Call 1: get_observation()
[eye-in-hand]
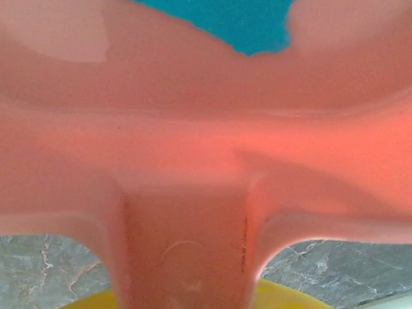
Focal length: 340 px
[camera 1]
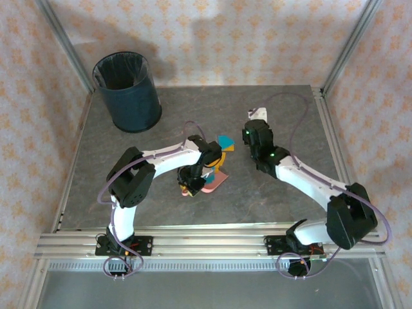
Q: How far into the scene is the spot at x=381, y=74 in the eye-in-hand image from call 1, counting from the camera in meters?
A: Maybe 0.075 m.
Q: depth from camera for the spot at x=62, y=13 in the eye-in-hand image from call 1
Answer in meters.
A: The spot at x=62, y=13 in the eye-in-hand image from call 1 sits about 0.069 m away.
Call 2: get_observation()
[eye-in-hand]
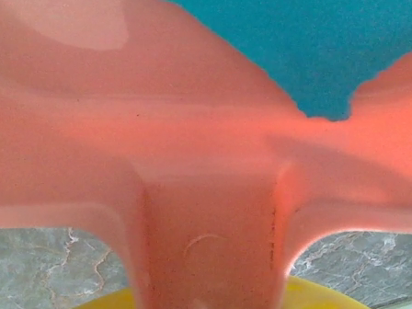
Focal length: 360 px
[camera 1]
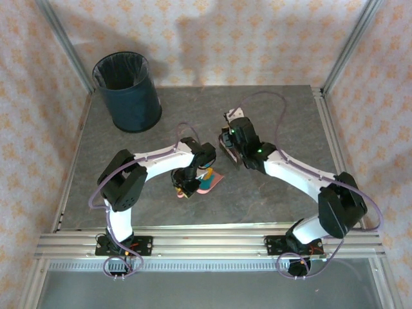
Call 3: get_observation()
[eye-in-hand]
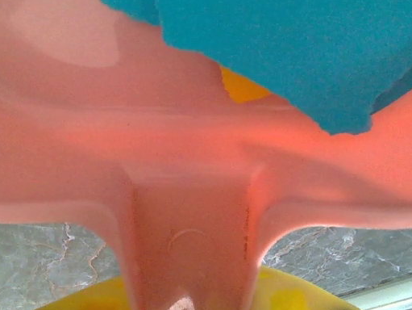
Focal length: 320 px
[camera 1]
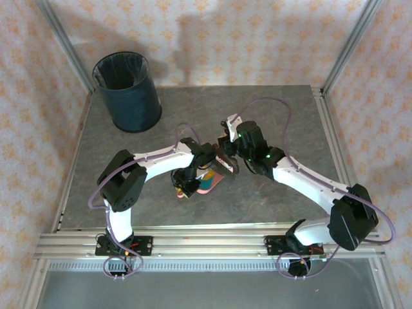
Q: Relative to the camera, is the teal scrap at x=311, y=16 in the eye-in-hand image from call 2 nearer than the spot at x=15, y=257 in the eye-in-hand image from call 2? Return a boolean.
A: True
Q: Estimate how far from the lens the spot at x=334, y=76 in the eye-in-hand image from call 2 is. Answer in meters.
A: Roughly 0.067 m.
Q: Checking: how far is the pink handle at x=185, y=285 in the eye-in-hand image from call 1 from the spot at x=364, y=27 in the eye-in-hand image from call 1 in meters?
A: Roughly 0.066 m.
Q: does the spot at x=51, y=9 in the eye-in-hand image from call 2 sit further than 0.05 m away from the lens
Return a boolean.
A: True
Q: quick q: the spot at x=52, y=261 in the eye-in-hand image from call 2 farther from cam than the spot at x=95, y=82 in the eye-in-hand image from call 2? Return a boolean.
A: True
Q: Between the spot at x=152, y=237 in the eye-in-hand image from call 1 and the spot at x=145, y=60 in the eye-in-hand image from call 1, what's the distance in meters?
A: About 0.038 m apart.
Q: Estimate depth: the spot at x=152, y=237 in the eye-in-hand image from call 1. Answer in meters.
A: Around 0.066 m.
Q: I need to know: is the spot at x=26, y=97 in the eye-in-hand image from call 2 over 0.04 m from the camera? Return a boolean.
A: True
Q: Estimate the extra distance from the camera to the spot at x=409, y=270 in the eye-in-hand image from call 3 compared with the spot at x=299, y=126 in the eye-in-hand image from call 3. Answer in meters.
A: Around 0.085 m, I think.
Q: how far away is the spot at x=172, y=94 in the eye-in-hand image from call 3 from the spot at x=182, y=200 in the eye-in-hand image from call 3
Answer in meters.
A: It's about 0.024 m.
